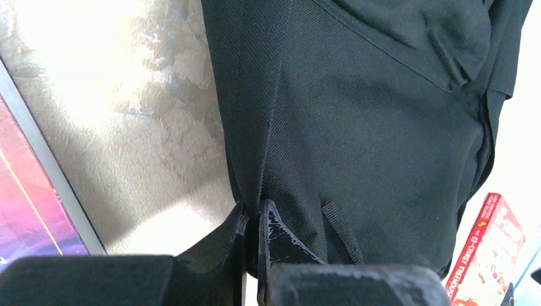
**Does the point at <233, 73> sit beyond the 6.3 centimeters mark from the camera? True or false?**
true

**Work out how far the point at <213, 185> is from the camera's viewpoint. Report lengths in centimeters.**
~17.8 centimeters

**I'd like the distance from the camera to the point at <527, 29>. Report lengths in centimeters.**
~40.0 centimeters

